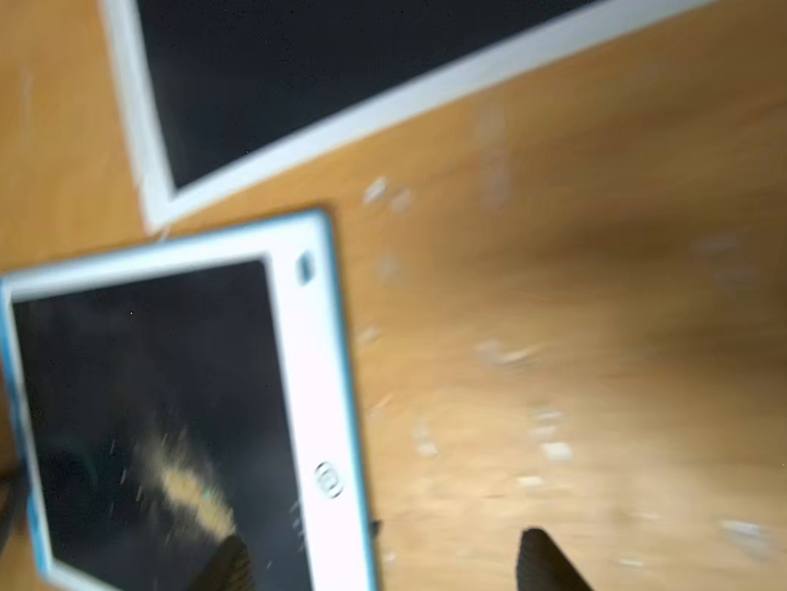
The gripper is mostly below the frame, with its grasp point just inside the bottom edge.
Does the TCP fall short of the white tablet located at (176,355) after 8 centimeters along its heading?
Yes.
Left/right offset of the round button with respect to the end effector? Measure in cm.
Should be 1.6 centimeters to the left.
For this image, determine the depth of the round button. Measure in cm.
About 18.5 centimeters.
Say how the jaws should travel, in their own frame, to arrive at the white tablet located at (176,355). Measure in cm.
Measured from the fingertips in the tool frame, the white tablet located at (176,355) lies 9.0 centimeters to the left, 4.2 centimeters down and 12.5 centimeters forward.
